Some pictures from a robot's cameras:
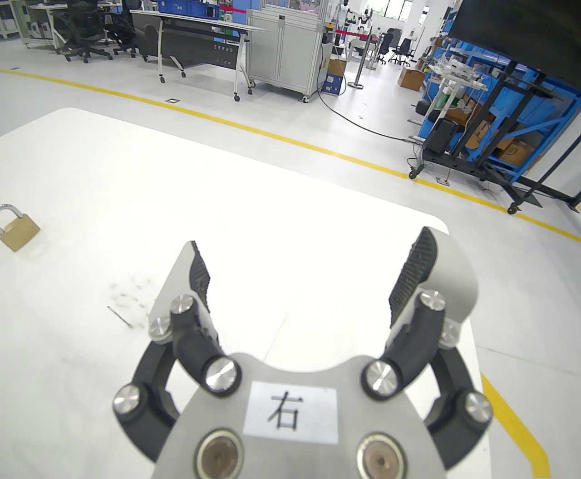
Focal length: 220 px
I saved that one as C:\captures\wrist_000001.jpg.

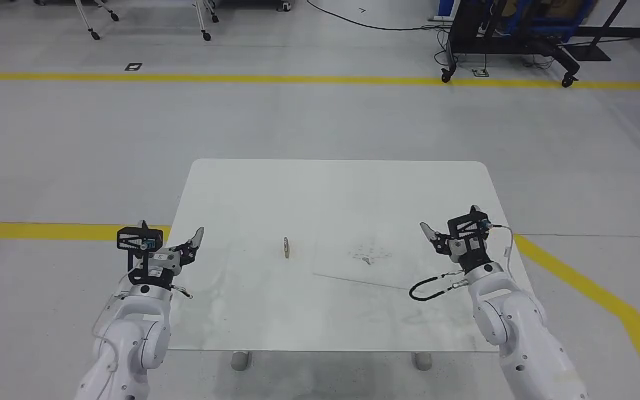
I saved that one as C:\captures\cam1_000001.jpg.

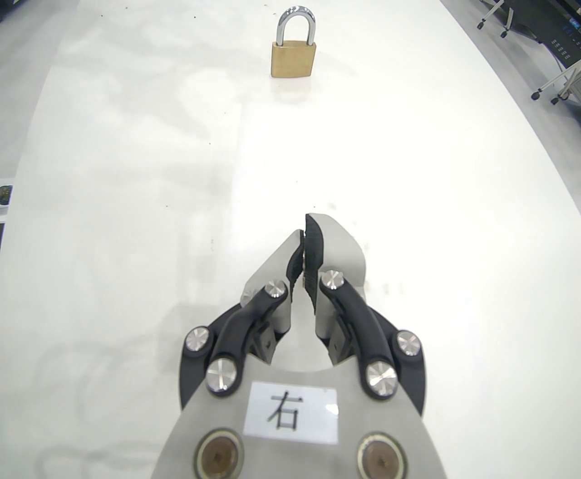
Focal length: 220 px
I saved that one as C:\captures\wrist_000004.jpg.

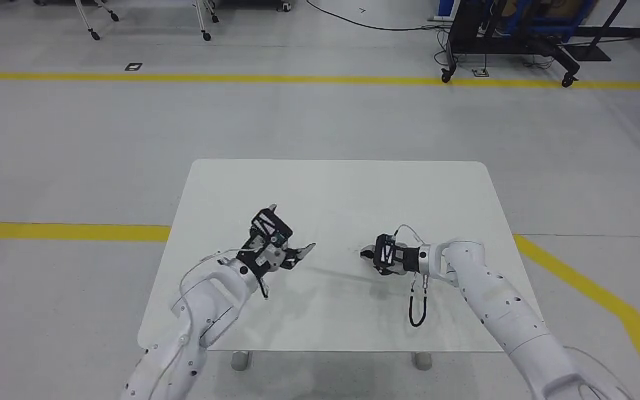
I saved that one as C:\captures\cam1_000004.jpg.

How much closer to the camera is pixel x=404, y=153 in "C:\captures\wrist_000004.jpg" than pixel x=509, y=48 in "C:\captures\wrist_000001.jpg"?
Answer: 1.10 meters
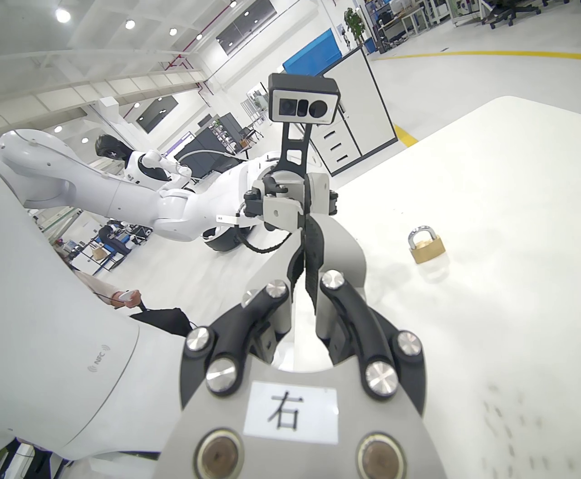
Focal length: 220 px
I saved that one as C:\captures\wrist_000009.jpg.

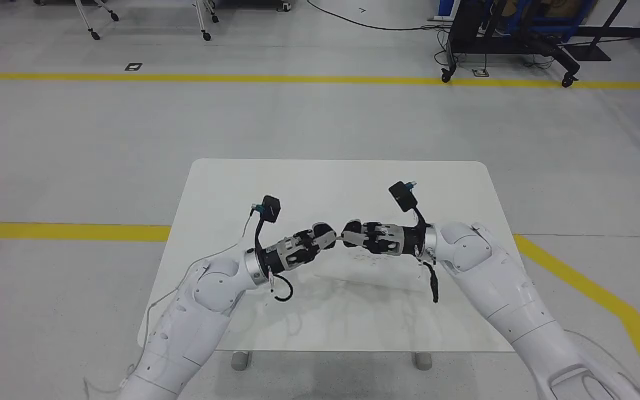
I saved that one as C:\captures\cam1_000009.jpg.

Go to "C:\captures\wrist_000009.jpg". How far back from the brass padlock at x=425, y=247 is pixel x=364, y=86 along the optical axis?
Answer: 1.49 meters
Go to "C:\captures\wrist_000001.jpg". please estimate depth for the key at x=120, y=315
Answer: 0.24 meters
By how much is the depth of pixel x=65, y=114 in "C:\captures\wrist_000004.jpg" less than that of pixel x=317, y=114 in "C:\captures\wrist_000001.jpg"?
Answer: 2.62 meters
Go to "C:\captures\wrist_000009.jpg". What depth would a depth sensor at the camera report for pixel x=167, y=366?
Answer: 0.36 meters
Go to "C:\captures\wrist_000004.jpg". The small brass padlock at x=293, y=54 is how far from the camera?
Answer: 0.22 meters
